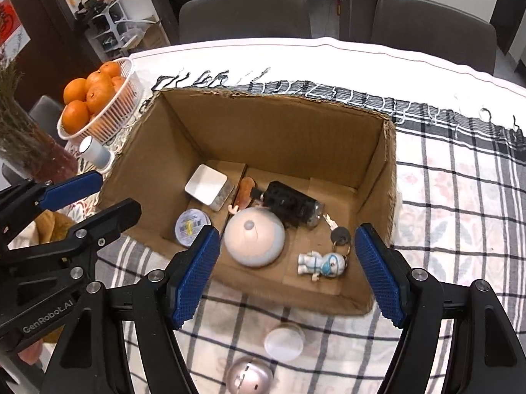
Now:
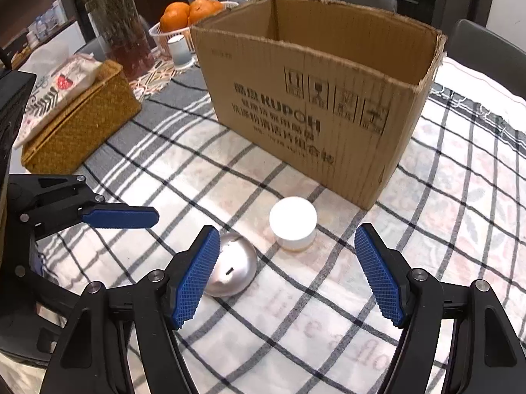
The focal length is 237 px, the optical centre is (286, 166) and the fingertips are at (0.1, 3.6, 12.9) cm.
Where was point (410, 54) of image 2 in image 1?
[352, 141]
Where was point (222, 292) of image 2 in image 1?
out of view
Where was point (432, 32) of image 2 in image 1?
[375, 117]
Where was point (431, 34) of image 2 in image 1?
[374, 120]
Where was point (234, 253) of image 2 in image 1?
[252, 374]
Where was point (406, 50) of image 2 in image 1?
[347, 138]
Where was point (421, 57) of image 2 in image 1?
[365, 141]
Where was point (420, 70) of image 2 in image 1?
[364, 150]
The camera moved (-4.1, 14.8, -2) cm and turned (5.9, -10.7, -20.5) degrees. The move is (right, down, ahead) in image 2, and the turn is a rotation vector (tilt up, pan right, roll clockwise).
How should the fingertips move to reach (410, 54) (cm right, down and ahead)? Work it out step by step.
Same point in image 1: (352, 141)
Lens distortion: too large to triangulate
Depth by eye ≈ 21.4 cm
Right of the camera ≈ 13.7 cm
Down from the camera ≈ -12.3 cm
Offset = (right, down, depth) − fingertips = (13.7, -12.3, 21.4) − (0.1, 3.6, 12.9) = (13.6, -15.9, 8.5) cm
If I closed now, would that point be between the fingertips? no
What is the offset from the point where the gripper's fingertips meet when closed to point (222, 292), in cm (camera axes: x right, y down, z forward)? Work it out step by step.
Same point in image 1: out of view, so can't triangulate
Depth by eye ≈ 17.1 cm
Right of the camera ≈ -5.3 cm
Down from the camera ≈ 10.4 cm
Offset = (right, down, depth) − fingertips = (-5.3, 10.4, 17.1) − (0.1, 3.6, 12.9) = (-5.4, 6.8, 4.2) cm
If I closed now, would that point be between the fingertips? no
